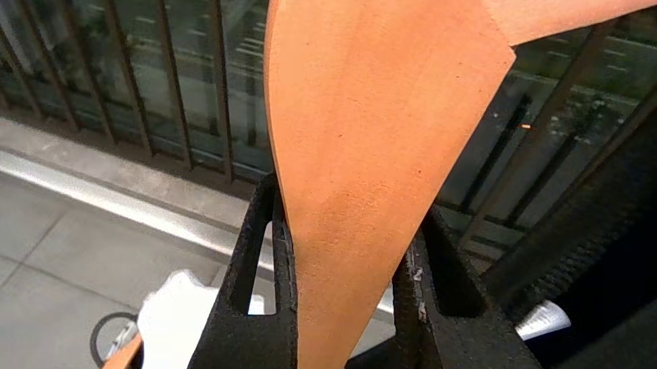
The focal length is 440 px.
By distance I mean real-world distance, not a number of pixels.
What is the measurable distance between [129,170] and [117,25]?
0.461 meters

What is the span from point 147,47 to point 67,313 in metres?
0.834

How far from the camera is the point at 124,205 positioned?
4.461 ft

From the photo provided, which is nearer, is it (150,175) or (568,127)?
(568,127)

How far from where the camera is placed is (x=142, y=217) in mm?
1365

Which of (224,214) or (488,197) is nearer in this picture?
(488,197)

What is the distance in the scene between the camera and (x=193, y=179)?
1.223 m

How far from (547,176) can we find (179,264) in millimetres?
1060

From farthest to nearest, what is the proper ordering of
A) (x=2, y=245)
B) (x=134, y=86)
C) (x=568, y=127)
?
1. (x=2, y=245)
2. (x=134, y=86)
3. (x=568, y=127)

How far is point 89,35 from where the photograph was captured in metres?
0.993

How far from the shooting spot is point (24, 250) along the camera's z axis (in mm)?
1355

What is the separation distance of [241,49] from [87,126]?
0.665 meters

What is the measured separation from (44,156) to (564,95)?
133.7 cm

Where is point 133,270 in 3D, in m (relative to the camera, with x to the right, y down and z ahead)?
(-0.618, 0.272, 1.349)

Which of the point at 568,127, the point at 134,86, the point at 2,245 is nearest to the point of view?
the point at 568,127

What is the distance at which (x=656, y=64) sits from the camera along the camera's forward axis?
0.664 meters

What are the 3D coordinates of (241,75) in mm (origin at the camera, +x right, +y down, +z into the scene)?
(-189, -236, 948)

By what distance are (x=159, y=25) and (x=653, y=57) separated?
2.815 feet

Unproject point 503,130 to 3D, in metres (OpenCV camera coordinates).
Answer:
(0.322, -0.099, 0.833)

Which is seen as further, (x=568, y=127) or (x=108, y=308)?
(x=108, y=308)

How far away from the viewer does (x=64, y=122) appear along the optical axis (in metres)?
1.275

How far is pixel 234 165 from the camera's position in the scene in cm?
118.2

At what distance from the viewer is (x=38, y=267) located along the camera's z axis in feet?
4.337
